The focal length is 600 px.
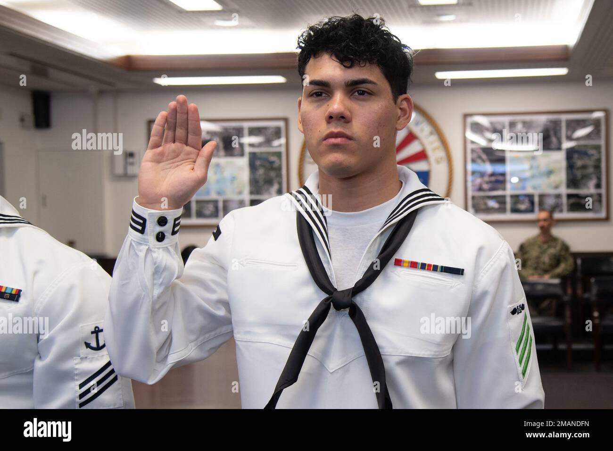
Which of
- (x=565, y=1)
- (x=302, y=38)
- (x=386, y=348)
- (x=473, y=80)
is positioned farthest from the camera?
(x=473, y=80)

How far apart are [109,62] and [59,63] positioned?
477 millimetres

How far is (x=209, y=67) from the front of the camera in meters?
6.11

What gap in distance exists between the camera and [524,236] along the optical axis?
273 inches

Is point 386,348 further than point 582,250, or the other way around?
point 582,250

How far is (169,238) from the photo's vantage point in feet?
4.07

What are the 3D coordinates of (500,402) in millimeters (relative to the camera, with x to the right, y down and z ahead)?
(429, 391, 1328)

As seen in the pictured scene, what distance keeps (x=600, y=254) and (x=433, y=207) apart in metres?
6.26

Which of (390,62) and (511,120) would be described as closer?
(390,62)

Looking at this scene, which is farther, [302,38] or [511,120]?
[511,120]

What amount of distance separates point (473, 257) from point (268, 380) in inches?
20.9

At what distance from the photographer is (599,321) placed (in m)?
5.21

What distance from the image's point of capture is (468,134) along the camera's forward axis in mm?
6984

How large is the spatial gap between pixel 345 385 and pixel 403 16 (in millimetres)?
4793

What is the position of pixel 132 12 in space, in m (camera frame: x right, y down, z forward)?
(-1.57, -1.93, 5.43)

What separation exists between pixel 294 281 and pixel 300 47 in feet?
1.97

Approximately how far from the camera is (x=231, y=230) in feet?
4.83

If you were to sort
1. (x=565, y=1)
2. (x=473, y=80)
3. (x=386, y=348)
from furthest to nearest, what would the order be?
(x=473, y=80)
(x=565, y=1)
(x=386, y=348)

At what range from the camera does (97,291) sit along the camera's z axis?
138 cm

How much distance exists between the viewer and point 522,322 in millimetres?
1357

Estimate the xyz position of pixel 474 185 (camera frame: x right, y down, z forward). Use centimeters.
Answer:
(196, -46, 700)

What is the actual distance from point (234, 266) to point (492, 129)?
6136mm

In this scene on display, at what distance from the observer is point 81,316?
1.32 m
